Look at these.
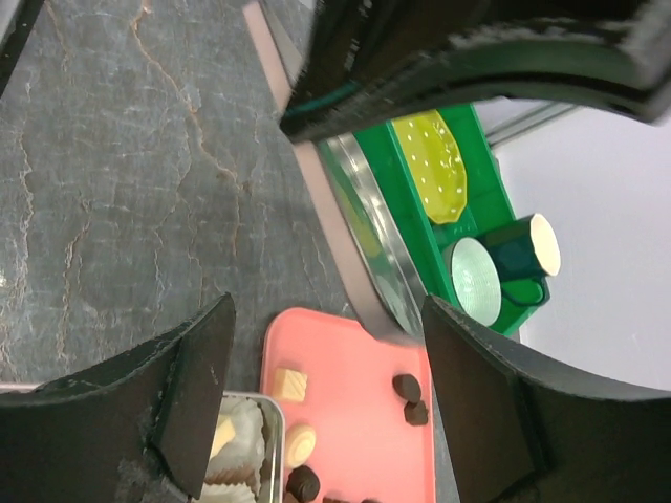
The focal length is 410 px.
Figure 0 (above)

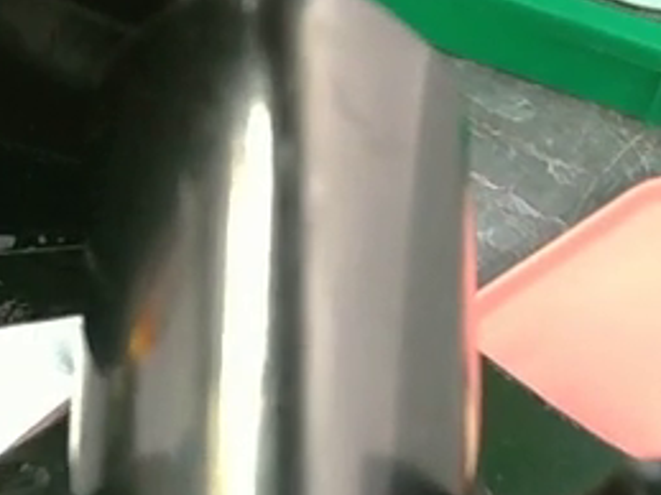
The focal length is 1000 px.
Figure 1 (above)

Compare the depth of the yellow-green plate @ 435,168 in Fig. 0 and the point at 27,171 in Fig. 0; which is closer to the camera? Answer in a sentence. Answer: Out of the yellow-green plate @ 435,168 in Fig. 0 and the point at 27,171 in Fig. 0, closest to the camera is the point at 27,171 in Fig. 0.
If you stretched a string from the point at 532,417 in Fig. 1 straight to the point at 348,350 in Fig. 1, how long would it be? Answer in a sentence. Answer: Taking depth into account, the point at 532,417 in Fig. 1 and the point at 348,350 in Fig. 1 are 2.8 cm apart.
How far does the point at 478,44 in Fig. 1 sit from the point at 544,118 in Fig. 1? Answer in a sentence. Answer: Taking depth into account, the point at 544,118 in Fig. 1 and the point at 478,44 in Fig. 1 are 3.9 cm apart.
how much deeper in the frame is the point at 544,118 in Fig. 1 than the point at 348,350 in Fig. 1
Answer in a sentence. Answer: Depth-wise, the point at 544,118 in Fig. 1 exceeds the point at 348,350 in Fig. 1 by 32.4 cm.
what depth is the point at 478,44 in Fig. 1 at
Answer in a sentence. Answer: The distance from the camera to the point at 478,44 in Fig. 1 is 38.8 cm.
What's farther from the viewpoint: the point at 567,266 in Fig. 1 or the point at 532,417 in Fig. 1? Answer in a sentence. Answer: Between the point at 567,266 in Fig. 1 and the point at 532,417 in Fig. 1, the object deeper in the scene is the point at 567,266 in Fig. 1.
